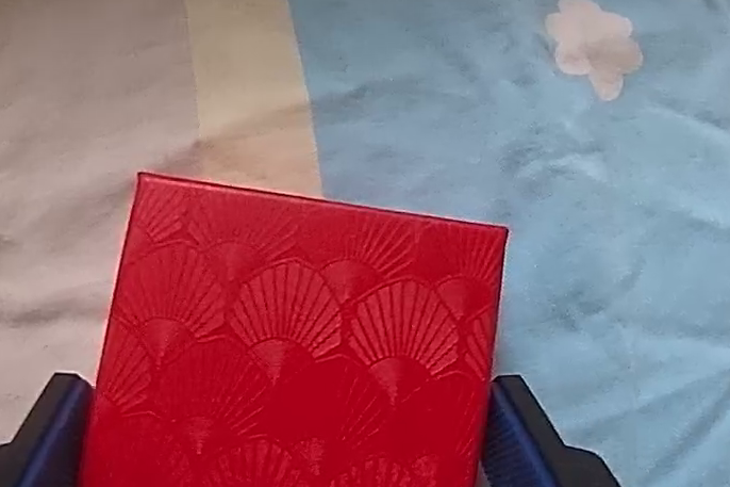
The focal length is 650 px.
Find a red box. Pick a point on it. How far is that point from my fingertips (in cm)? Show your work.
Where the fingertips would meet: at (290, 397), depth ≈ 12.9 cm
Red box: at (292, 390), depth ≈ 10.4 cm
Forward = object depth - fingertip depth = 10.4 - 12.9 = -2.5 cm
Right of the fingertips ≈ 0.0 cm
Down from the fingertips ≈ -0.8 cm
Total distance = √(forward² + right² + down²) = √((-2.5)² + 0.0² + (-0.8)²) = 2.6 cm
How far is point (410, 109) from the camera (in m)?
0.150
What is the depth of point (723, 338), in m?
0.131
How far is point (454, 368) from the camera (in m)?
0.104
